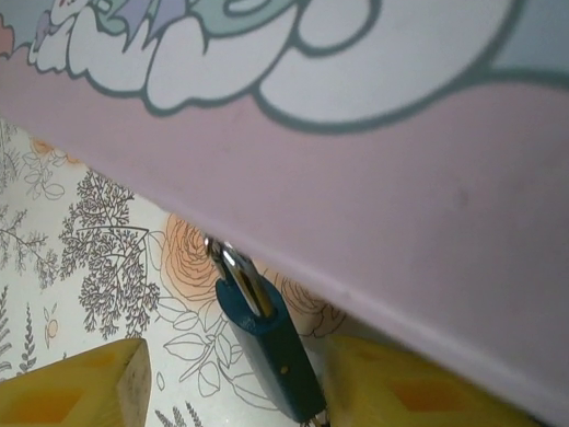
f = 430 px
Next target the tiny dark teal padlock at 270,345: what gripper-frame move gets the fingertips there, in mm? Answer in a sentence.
From the current fingertip position, the tiny dark teal padlock at 270,345 is reached by moving 6 mm right, 15 mm up and 12 mm back.
